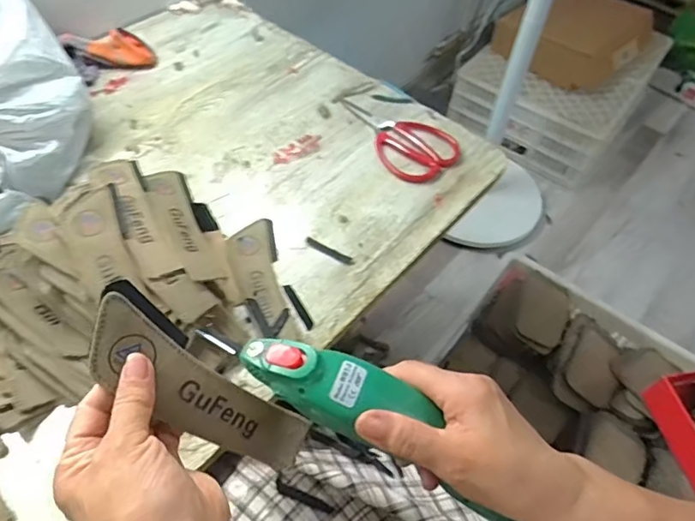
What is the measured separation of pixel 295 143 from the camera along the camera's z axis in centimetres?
65.9

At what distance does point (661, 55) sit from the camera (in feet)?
5.199

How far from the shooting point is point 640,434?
0.840m

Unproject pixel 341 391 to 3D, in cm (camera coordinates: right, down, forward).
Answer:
(-0.3, 7.5, 29.3)

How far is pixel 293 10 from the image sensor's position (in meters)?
2.012

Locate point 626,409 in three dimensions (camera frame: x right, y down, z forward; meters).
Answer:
(0.460, 0.246, 0.841)

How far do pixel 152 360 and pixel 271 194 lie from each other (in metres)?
0.334

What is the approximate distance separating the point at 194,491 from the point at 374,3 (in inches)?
76.65

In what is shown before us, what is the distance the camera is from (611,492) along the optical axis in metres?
0.282

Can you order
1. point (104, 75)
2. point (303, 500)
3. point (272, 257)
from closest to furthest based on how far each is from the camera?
point (303, 500)
point (272, 257)
point (104, 75)

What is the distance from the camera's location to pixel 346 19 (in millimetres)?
1966

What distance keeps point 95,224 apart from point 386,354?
2.424 ft

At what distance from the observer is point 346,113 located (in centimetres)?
70.2

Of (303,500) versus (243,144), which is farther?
(243,144)

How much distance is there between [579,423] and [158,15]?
977mm

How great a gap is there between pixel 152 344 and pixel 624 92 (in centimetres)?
148.0

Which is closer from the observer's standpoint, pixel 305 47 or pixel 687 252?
pixel 305 47

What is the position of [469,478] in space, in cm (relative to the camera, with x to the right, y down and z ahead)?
(6.6, 11.8, 27.5)

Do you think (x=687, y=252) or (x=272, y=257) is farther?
(x=687, y=252)

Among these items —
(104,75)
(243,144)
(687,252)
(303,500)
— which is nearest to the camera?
(303,500)

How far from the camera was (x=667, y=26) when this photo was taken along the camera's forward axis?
5.829 ft

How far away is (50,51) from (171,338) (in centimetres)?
46.6

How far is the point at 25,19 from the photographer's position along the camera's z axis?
578 mm
